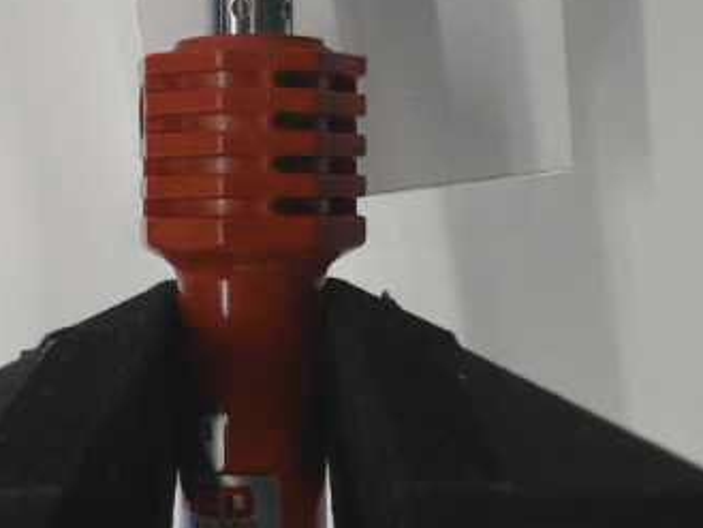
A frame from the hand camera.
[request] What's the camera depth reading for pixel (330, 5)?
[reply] 18.3 cm
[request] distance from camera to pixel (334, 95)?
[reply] 15.2 cm
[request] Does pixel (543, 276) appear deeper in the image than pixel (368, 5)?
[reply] Yes
